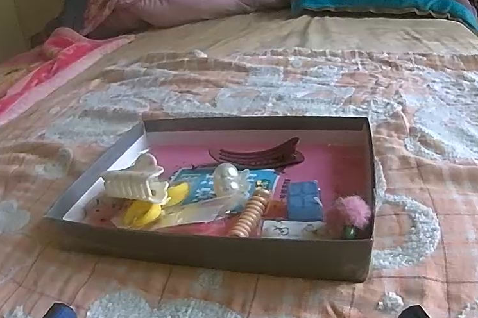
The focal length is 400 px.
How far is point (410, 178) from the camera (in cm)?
38.6
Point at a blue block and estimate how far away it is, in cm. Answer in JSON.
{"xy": [305, 197], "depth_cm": 34.7}
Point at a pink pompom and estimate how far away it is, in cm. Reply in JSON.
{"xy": [352, 211], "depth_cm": 29.4}
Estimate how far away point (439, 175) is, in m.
0.38
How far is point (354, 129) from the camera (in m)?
0.46
